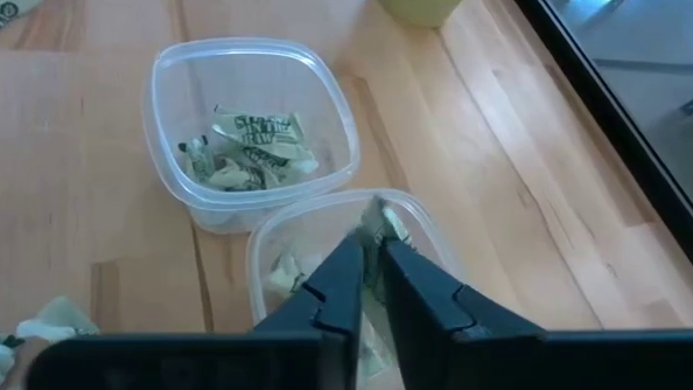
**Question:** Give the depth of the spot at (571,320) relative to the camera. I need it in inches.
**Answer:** around 9.2 in

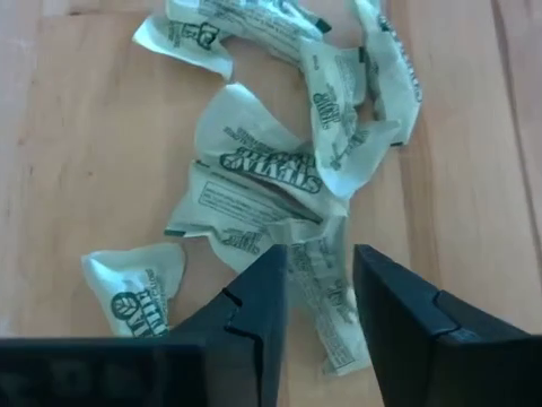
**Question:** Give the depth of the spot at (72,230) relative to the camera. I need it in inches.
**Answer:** around 5.1 in

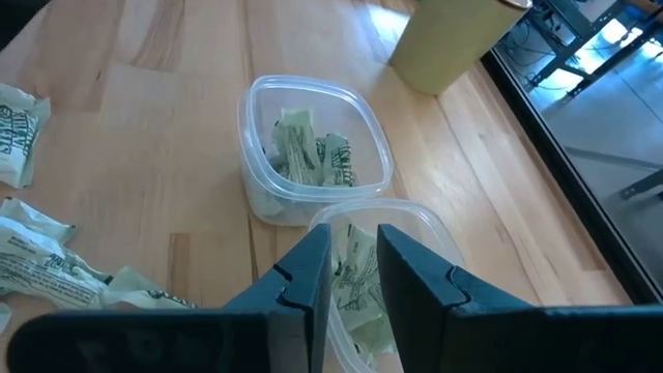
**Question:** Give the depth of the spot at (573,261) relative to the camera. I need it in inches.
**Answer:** around 12.4 in

